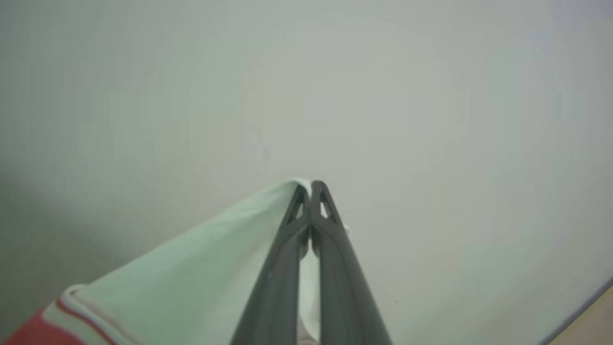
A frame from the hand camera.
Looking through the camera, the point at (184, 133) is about 396mm away.
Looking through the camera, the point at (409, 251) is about 619mm away.
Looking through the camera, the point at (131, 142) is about 375mm away.
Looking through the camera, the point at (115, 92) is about 349mm away.
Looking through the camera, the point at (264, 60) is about 404mm away.
